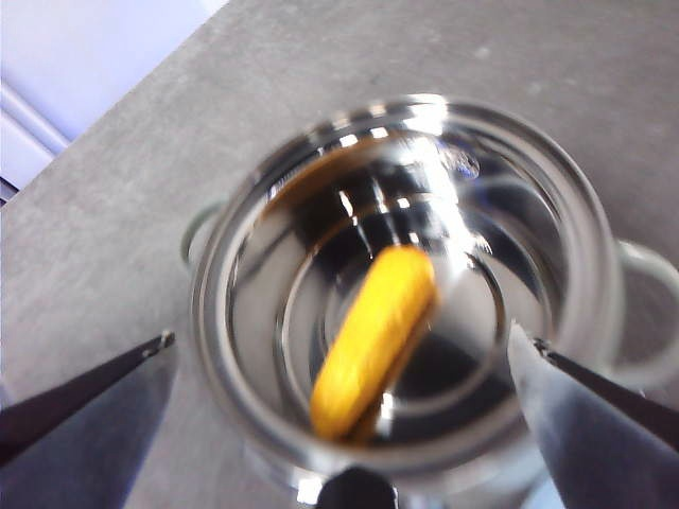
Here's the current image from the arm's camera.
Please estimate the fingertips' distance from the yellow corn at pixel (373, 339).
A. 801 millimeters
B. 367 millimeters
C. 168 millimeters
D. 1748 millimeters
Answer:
C
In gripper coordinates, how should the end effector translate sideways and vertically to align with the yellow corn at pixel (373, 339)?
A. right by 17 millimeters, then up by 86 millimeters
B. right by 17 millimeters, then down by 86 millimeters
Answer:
B
